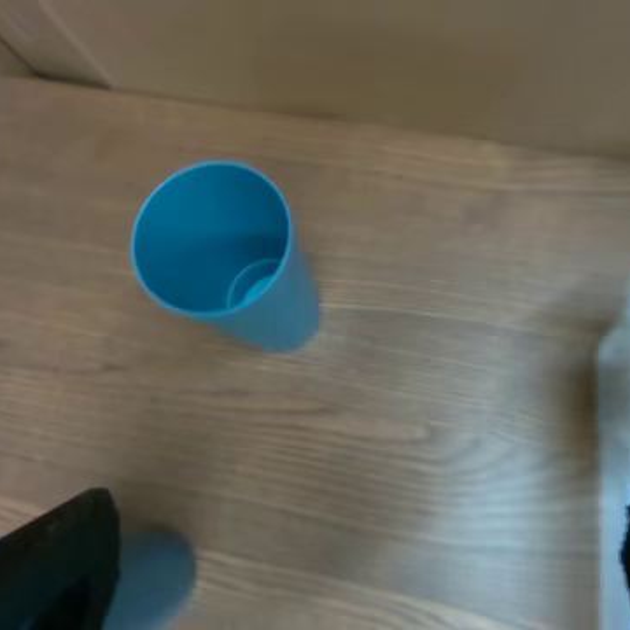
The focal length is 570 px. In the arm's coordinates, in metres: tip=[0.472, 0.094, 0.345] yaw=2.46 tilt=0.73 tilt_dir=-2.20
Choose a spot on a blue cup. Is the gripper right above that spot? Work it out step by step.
Blue cup: at (216, 259)
Where the gripper would land: (396, 486)
Offset right in the picture ≈ -0.128 m
Offset up in the picture ≈ 0.153 m
Picture right, in the arm's axes = (cos(yaw), sin(yaw)) = (cos(2.46), sin(2.46)) = (-0.777, 0.630)
Picture up, in the arm's axes = (-sin(yaw), cos(yaw)) = (-0.630, -0.777)
Move = offset right · picture right + offset up · picture up = -0.128 · (-0.777, 0.630) + 0.153 · (-0.630, -0.777) = (0.003, -0.200) m
Goal = tip + move = (0.472, 0.094) + (0.003, -0.200) = (0.475, -0.106) m
Length of the move = √(0.003² + (-0.200)²) = 0.200 m
Lined up (within 0.02 m)? 0.200 ≥ 0.02, so no
